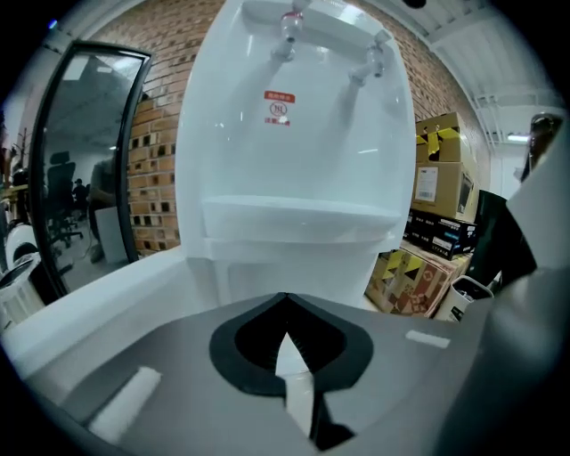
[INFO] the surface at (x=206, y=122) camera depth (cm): 9.4
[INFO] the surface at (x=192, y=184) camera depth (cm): 10.3
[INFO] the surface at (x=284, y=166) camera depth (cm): 13.9
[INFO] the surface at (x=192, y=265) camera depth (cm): 12.7
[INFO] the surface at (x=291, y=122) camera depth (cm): 12.8
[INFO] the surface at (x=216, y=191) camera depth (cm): 11.5
